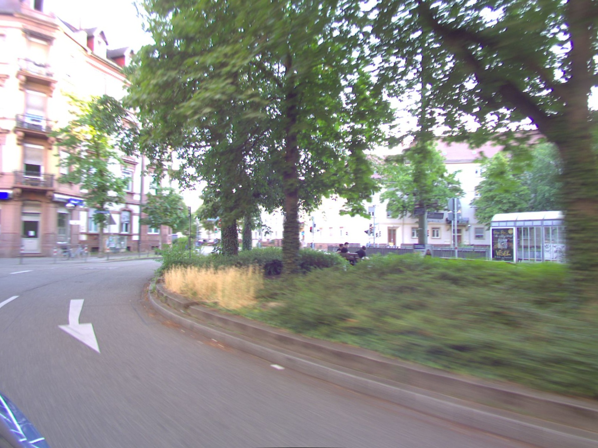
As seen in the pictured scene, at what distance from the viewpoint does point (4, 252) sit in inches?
962

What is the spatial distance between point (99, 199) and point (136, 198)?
11.1m

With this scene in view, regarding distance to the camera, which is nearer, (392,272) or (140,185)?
(392,272)

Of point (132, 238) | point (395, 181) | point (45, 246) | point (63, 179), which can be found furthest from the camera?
point (132, 238)

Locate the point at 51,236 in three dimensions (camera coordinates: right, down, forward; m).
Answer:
(-17.30, 0.86, 26.28)

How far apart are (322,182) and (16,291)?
29.6ft

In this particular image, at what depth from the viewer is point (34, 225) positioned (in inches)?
1194

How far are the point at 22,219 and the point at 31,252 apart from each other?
2240mm

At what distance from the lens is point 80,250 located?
24.3 metres

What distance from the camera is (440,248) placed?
2190 inches

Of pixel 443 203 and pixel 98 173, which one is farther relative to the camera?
pixel 443 203

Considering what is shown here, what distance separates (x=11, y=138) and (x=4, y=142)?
0.52m

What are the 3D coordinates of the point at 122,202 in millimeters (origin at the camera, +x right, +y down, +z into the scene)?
(-13252, -1606, 28120)

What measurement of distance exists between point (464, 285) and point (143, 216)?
111 ft

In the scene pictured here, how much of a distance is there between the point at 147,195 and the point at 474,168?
1808 inches

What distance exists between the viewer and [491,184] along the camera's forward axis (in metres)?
41.3

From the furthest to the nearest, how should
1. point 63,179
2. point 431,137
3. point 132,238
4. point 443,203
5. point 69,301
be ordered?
point 443,203
point 132,238
point 63,179
point 431,137
point 69,301

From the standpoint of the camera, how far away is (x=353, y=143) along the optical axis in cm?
955

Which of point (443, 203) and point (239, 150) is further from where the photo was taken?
point (443, 203)

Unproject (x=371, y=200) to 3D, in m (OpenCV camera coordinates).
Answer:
(1.94, -0.61, 9.87)

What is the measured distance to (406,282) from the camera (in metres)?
7.16

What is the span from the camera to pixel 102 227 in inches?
1032

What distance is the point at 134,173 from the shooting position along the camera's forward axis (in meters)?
34.9
